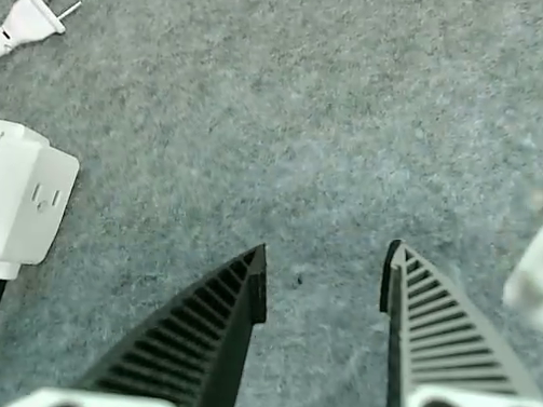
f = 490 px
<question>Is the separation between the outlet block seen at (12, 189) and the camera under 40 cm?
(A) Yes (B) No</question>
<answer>A</answer>
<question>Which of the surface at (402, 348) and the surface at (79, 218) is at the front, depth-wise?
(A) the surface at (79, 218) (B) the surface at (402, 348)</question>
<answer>B</answer>
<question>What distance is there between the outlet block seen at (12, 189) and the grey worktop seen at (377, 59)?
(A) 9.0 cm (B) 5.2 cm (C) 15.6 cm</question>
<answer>C</answer>
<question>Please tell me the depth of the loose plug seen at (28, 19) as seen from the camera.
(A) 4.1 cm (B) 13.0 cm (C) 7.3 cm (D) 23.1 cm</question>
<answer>D</answer>
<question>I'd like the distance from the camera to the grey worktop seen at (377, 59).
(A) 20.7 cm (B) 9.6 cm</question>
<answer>A</answer>
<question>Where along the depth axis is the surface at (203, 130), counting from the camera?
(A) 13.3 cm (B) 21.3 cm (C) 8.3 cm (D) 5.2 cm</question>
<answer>B</answer>
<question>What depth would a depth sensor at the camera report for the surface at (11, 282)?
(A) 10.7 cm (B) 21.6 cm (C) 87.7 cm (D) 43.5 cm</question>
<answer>B</answer>
